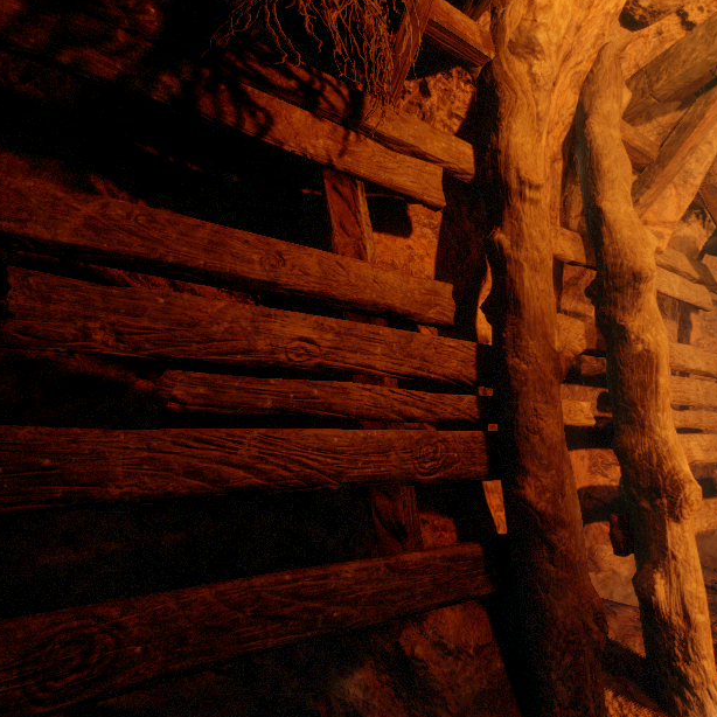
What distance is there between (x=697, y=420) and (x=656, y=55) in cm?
300

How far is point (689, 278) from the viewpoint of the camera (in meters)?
3.79

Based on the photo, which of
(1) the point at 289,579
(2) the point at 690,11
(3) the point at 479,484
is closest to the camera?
(1) the point at 289,579

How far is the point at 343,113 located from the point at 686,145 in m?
2.99

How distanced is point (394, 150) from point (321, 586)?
217cm

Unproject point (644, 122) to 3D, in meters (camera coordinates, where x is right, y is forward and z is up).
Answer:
(2.42, 3.18, 2.00)

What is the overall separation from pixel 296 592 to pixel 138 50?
216 centimetres

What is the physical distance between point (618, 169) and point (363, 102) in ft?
6.67

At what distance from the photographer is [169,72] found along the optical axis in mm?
1511

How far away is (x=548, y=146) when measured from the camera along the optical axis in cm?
295

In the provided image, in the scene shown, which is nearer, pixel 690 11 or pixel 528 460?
pixel 528 460

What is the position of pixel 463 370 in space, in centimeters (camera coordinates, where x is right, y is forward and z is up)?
(56, 199, -7)

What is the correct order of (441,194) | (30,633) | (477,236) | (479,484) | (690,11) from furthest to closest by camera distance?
(690,11) → (477,236) → (479,484) → (441,194) → (30,633)

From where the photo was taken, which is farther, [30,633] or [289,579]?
[289,579]

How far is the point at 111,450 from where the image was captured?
3.94ft

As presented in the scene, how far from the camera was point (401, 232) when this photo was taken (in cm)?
228

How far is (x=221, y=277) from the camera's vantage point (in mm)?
1464

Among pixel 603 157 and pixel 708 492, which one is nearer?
pixel 603 157

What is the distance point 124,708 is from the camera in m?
1.51

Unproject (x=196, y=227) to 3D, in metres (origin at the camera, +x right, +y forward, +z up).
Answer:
(-0.62, 1.45, 0.51)

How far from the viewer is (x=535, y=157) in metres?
2.25

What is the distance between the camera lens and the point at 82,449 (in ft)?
3.82

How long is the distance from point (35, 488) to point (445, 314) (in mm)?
1777
